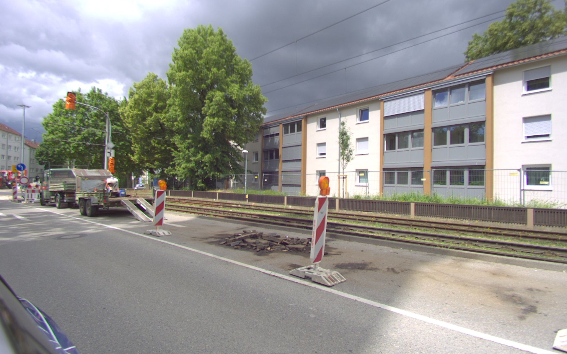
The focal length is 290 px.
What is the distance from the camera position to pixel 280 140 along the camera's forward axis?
3259cm

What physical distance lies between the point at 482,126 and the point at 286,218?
15289mm

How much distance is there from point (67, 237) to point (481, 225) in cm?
1308

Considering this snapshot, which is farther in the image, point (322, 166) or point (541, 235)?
point (322, 166)

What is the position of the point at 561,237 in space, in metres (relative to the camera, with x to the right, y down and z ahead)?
(7.49, 1.60, 7.81)

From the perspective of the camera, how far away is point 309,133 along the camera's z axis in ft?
97.7

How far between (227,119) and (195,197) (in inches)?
321

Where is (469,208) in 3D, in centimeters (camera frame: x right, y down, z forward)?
(736, 123, 1138)

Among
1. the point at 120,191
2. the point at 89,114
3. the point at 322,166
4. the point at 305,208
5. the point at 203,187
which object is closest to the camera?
the point at 120,191

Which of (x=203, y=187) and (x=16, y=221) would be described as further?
(x=203, y=187)

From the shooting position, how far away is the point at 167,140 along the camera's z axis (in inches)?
1430

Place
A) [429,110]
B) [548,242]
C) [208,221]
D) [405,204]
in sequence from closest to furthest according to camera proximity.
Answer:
1. [548,242]
2. [208,221]
3. [405,204]
4. [429,110]

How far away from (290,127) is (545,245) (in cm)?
2580

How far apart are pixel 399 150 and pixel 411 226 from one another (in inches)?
497

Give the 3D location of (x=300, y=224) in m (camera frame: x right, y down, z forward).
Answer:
(0.80, 1.80, 11.21)

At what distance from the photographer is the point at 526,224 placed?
1021 centimetres

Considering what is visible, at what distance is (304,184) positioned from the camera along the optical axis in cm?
2974

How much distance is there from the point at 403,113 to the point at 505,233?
1455cm

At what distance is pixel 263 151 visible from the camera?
35.2m

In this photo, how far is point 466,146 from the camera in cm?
1834

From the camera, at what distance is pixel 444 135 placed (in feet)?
68.6

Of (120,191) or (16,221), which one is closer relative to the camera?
(16,221)

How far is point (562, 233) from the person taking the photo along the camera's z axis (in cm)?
889
